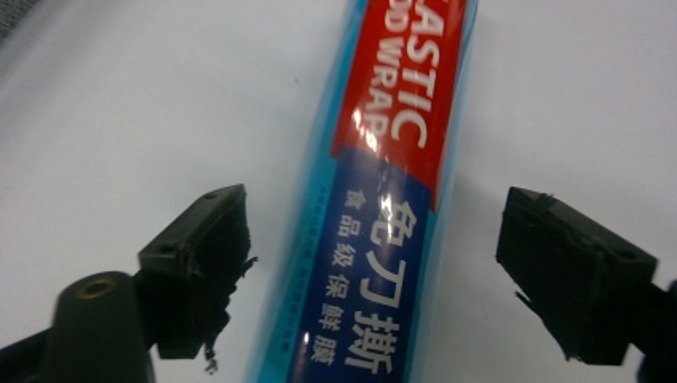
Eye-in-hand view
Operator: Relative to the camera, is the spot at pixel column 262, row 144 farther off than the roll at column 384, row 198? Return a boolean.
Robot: True
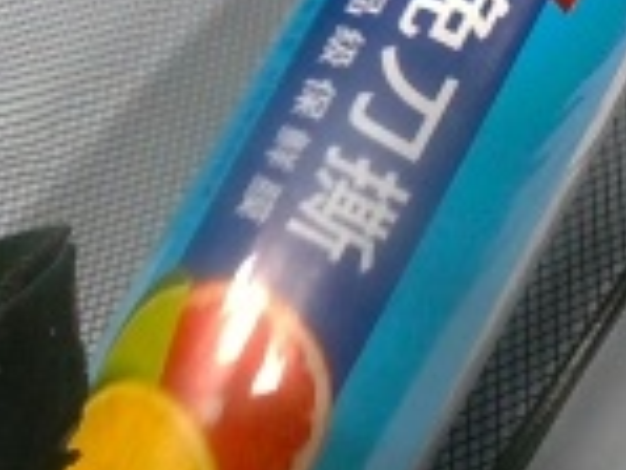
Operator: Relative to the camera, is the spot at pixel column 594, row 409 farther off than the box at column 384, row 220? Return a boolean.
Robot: True
